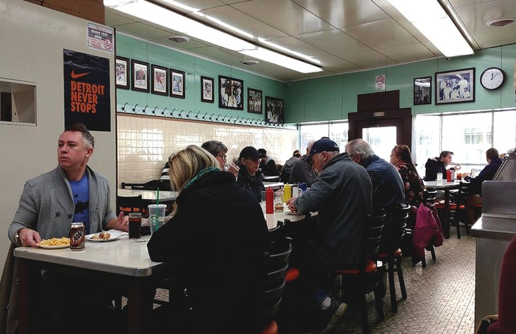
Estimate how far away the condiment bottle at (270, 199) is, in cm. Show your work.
Opposite edges: (269, 187), (269, 214)
True size ~ 22.9 cm
Apparent size = 214 - 187 = 27 px
Focal length ~ 420 px
Depth = focal length * true size / apparent size = 420 * 22.9 / 27 = 356.2 cm
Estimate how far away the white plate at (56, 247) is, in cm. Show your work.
Opposite edges: (39, 247), (69, 246)
True size ~ 15.8 cm
Apparent size = sqrt((69 - 39)**2 + (247 - 246)**2) = 30 px
Depth = focal length * true size / apparent size = 420 * 15.8 / 30 = 221.2 cm
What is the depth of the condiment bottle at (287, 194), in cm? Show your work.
Opposite edges: (287, 183), (287, 202)
True size ~ 18.2 cm
Apparent size = 202 - 183 = 19 px
Depth = focal length * true size / apparent size = 420 * 18.2 / 19 = 402.3 cm
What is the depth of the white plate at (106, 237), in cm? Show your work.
Opposite edges: (85, 236), (121, 236)
True size ~ 20.9 cm
Apparent size = 121 - 85 = 36 px
Depth = focal length * true size / apparent size = 420 * 20.9 / 36 = 243.8 cm
